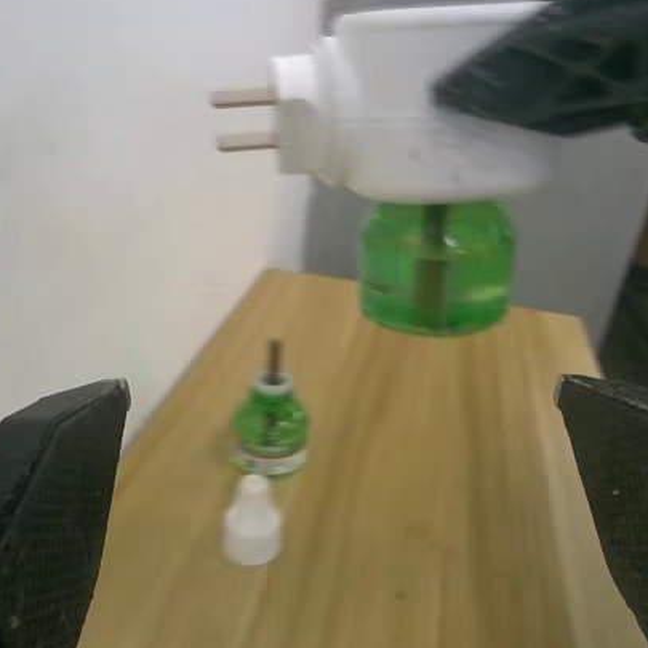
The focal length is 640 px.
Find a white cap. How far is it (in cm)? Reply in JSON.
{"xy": [252, 520], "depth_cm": 29.3}
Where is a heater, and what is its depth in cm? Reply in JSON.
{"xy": [413, 116], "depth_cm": 13.1}
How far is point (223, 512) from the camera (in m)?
0.333
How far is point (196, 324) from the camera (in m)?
0.442
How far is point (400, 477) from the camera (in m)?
0.366
